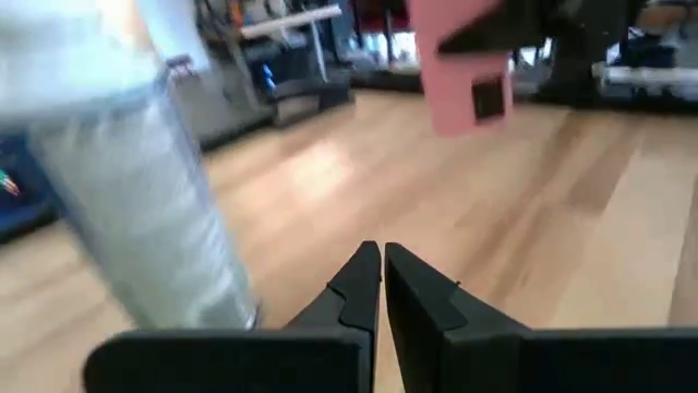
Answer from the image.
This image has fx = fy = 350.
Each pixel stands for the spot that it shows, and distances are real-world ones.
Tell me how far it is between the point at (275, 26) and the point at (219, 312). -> My estimate is 367.6 cm.
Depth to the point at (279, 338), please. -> The camera is 3.4 cm from the point at (279, 338).
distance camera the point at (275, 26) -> The camera is 337.4 cm from the point at (275, 26).
